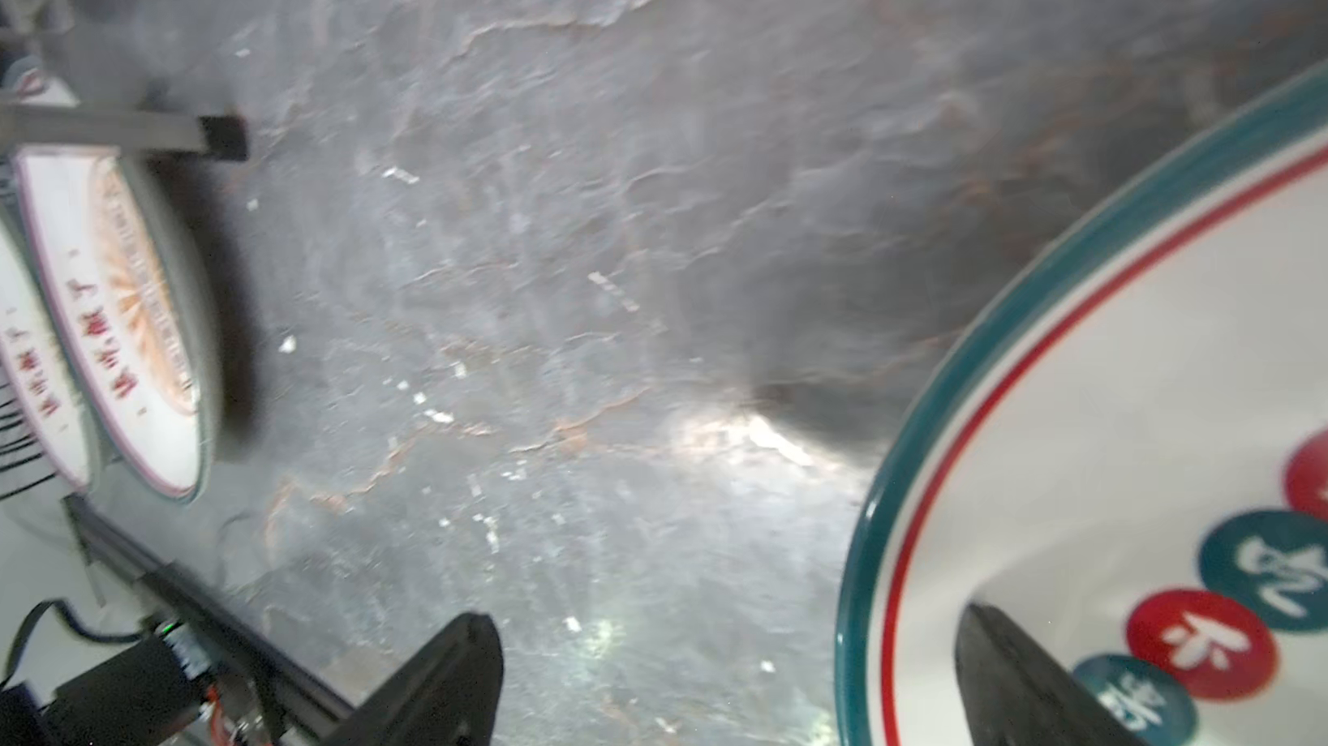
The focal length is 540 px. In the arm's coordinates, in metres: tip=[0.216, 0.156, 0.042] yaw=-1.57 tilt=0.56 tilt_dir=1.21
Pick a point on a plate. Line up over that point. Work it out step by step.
Plate: pixel (1205, 459)
Where the gripper would land: (797, 526)
Error right in the image ≈ 0.062 m
Error up in the image ≈ 0.038 m
Image right, in the arm's axes = (cos(yaw), sin(yaw)) = (cos(-1.57), sin(-1.57)) = (0.001, -1.000)
Image up, in the arm's axes = (-sin(yaw), cos(yaw)) = (1.000, 0.001)
Move = error right × image right + error up × image up = 0.062 × (0.001, -1.000) + 0.038 × (1.000, 0.001) = (0.038, -0.062) m
Goal = tip + move = (0.216, 0.156) + (0.038, -0.062) = (0.254, 0.094) m
Length of the move = √(0.038² + (-0.062)²) = 0.073 m
Lined up to begin with (within 0.02 m)? 0.073 ≥ 0.02, so no
